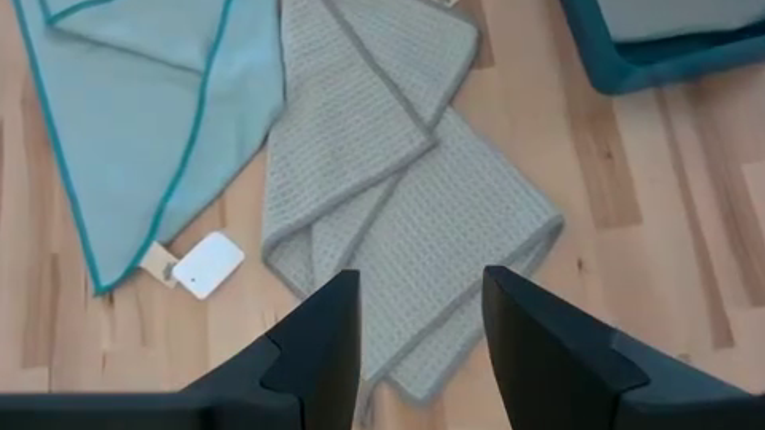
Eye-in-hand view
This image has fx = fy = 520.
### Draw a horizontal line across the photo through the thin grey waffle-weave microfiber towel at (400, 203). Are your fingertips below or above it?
below

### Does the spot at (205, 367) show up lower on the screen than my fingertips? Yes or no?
yes

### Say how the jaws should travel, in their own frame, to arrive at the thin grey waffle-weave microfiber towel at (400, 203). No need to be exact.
1 cm to the right, 9 cm down, 30 cm forward

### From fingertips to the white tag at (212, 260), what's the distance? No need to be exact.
~34 cm

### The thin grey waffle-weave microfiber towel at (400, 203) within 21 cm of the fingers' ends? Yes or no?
no

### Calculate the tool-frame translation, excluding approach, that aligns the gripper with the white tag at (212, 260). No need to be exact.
14 cm to the left, 13 cm down

